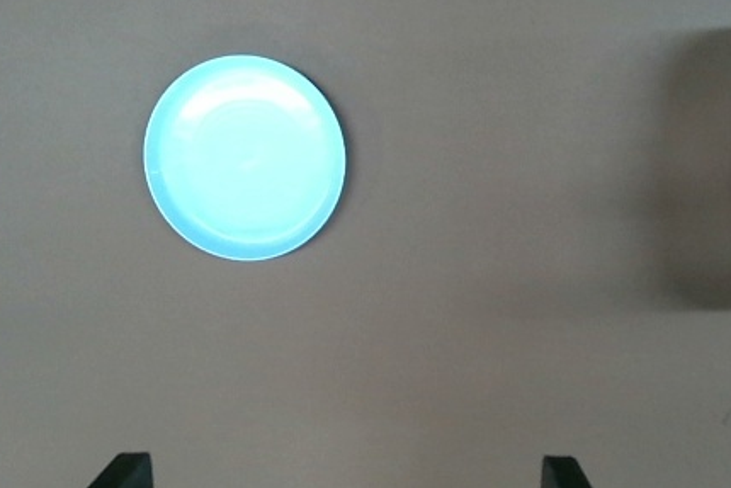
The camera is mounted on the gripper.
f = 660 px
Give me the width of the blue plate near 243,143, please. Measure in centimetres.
The real-world width of the blue plate near 243,143 is close to 18.2 cm.

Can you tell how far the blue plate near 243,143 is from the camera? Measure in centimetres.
Seen from the camera, the blue plate near 243,143 lies at a depth of 60.2 cm.

